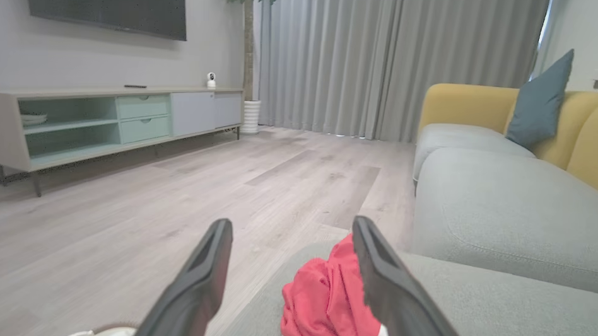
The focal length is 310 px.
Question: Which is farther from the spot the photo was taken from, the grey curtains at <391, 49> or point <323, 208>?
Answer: The grey curtains at <391, 49>

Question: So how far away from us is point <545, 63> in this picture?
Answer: Approx. 2.83 metres

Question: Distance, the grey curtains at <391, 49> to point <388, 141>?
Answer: Approx. 1.01 metres

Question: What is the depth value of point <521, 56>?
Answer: Approx. 3.17 metres

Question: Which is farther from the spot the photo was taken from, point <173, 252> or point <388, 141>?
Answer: Point <388, 141>

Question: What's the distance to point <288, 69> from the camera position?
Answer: Approx. 4.02 metres

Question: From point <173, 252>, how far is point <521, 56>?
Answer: Approx. 3.66 metres

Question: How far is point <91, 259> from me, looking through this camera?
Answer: Approx. 1.02 metres

